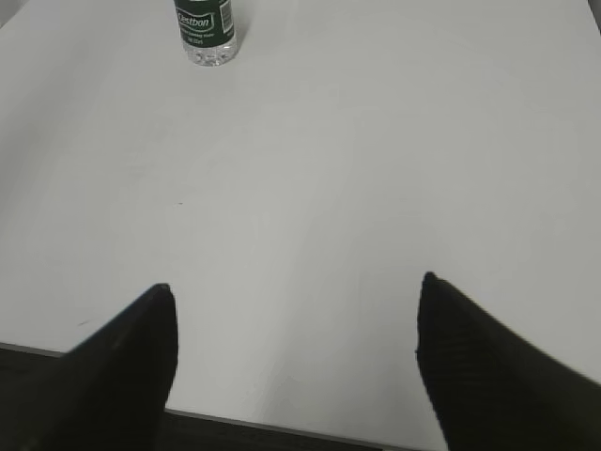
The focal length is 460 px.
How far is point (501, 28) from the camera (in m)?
0.571
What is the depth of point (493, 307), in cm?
35.7
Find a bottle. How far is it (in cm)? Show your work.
Pixel: (205, 21)
Opposite edges: (181, 35), (234, 27)
Span in pixels = √((234 − 181)² + (35 − 27)²) = 54 px
Real span ≈ 5.4 cm
Depth = focal length × real span / span in pixels = 460 × 5.4 / 54 = 46.0 cm
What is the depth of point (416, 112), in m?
0.482
